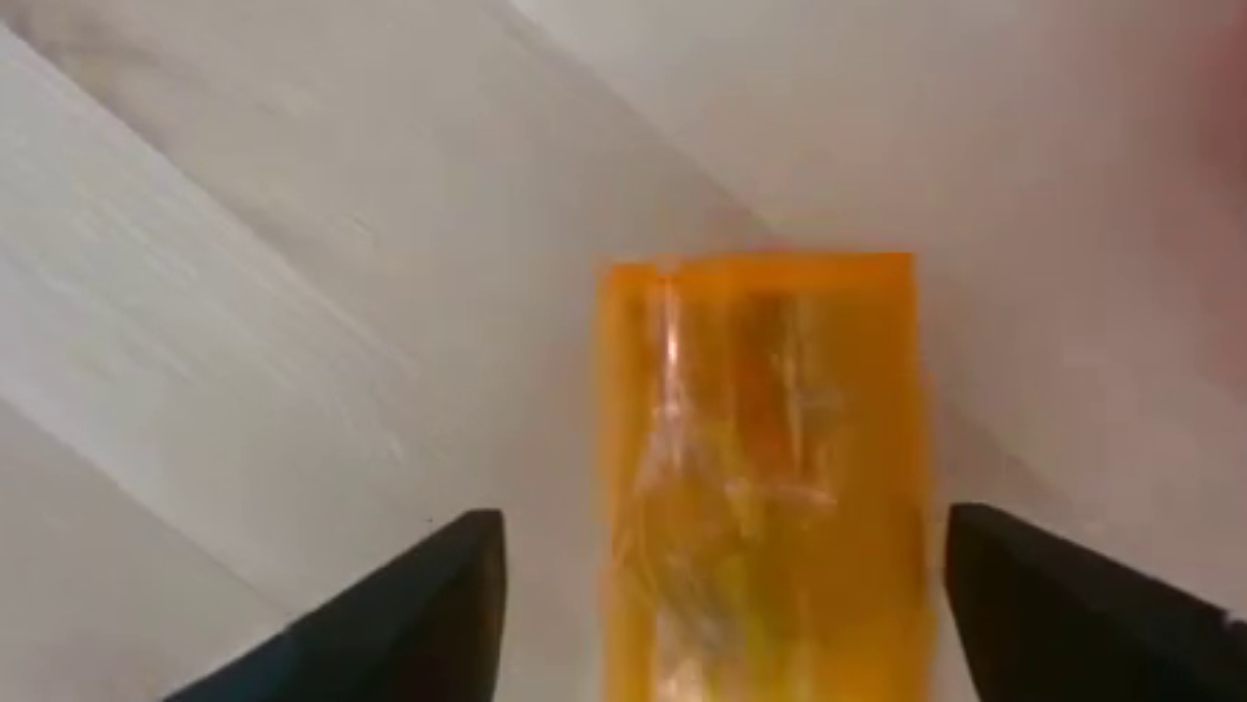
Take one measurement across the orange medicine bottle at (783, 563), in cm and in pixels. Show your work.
Actual size ≈ 3.7 cm
Endpoints: (608, 563), (928, 563)
Size in pixels = 928 - 608 = 320 px
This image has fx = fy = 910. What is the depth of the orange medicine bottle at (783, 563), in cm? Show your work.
Distance = focal length · actual size / size in pixels = 910 · 3.7 / 320 = 10.5 cm
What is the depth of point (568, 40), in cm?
12.7
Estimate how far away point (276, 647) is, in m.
0.071
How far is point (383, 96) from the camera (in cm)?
12.9
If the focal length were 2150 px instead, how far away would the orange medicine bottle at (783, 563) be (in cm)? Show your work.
Distance = focal length · actual size / size in pixels = 2150 · 3.7 / 320 = 24.9 cm
